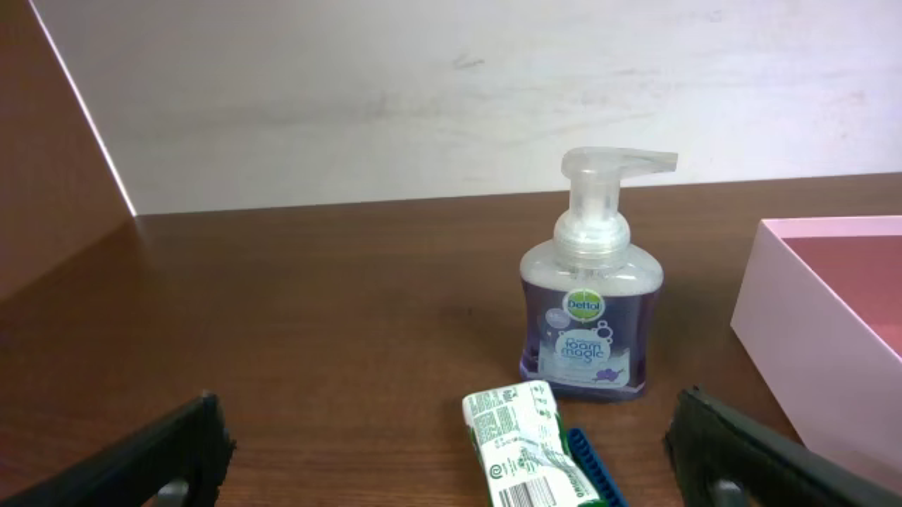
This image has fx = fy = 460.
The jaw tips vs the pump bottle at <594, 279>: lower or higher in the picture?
The jaw tips are lower in the picture.
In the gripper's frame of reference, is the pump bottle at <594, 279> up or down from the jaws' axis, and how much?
The gripper should go 2.1 inches down.
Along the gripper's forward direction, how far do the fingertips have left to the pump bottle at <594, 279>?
Something like 6.0 inches.
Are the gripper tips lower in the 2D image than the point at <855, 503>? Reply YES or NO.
NO.
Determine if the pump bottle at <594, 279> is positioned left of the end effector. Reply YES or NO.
NO
